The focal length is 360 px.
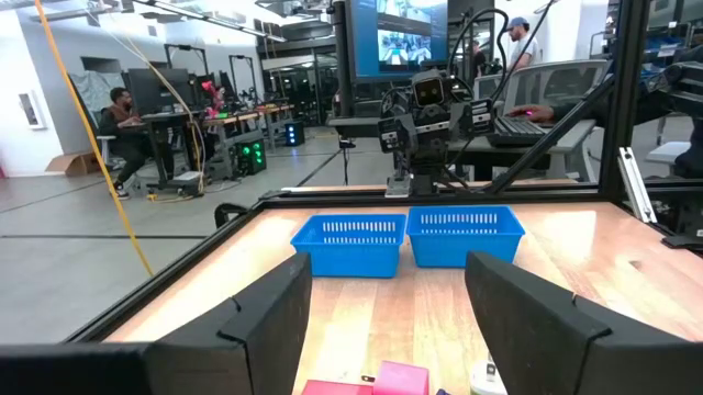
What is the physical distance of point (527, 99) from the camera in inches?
59.92

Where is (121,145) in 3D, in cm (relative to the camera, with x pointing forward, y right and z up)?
(398.6, -263.4, 63.0)

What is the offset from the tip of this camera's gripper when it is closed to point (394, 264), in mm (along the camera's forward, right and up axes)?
(355, 42, -64)

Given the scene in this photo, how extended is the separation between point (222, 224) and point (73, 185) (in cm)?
568.1

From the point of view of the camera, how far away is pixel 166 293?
1.608 feet

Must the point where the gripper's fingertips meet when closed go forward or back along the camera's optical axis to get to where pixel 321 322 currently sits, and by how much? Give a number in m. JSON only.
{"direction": "forward", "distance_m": 0.294}

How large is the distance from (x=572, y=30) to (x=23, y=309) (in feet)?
20.050

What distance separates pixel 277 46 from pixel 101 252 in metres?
3.931

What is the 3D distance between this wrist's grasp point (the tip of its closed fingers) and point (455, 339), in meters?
0.288

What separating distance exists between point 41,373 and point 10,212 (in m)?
5.809

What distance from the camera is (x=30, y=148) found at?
5111 mm

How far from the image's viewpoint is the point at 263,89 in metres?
5.544

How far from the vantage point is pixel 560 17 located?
14.797 ft

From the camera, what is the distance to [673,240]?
1.635 ft

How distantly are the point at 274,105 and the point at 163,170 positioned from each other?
6.096 feet

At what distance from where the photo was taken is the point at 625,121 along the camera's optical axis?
0.636 m

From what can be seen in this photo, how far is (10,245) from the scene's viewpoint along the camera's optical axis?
10.406ft

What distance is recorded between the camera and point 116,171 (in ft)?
14.001

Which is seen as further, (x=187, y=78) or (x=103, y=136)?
(x=187, y=78)

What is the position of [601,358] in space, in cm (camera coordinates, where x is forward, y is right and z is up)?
(5.6, 3.9, -2.5)

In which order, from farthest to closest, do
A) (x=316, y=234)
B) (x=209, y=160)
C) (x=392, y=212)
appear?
(x=209, y=160) > (x=392, y=212) > (x=316, y=234)

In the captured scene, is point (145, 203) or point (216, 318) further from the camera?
point (145, 203)

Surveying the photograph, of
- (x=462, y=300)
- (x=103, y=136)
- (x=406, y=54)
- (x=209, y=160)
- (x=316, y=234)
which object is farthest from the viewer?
(x=209, y=160)

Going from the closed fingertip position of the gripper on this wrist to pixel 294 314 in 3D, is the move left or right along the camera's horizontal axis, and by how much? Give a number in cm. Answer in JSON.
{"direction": "left", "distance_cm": 2.5}

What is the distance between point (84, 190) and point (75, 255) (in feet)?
8.694

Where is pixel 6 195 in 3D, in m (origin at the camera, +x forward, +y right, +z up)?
(4.716, -4.662, 0.070)

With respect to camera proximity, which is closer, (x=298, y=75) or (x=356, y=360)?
(x=356, y=360)
